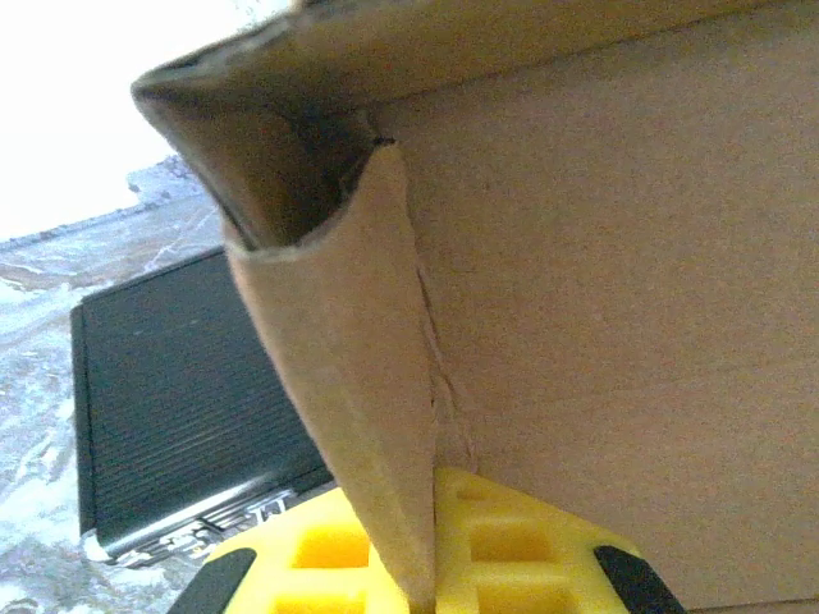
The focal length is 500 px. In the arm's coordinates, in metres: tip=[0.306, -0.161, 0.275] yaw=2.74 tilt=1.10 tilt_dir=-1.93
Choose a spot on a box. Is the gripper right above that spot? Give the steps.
Box: at (525, 246)
Spot straight below the gripper: (422, 496)
Error right in the image: about 0.020 m
Error up in the image: about 0.028 m
Image right, in the arm's axes = (cos(yaw), sin(yaw)) = (cos(2.74), sin(2.74)) = (-0.920, 0.391)
Image up, in the arm's axes = (-sin(yaw), cos(yaw)) = (-0.391, -0.920)
Move = error right * image right + error up * image up = 0.020 * (-0.920, 0.391) + 0.028 * (-0.391, -0.920) = (-0.029, -0.018) m
Target = tip + move = (0.306, -0.161) + (-0.029, -0.018) = (0.277, -0.179) m
Length of the move = sqrt((-0.029)^2 + (-0.018)^2) = 0.034 m
Lined up (within 0.02 m)? 0.034 >= 0.02, so no
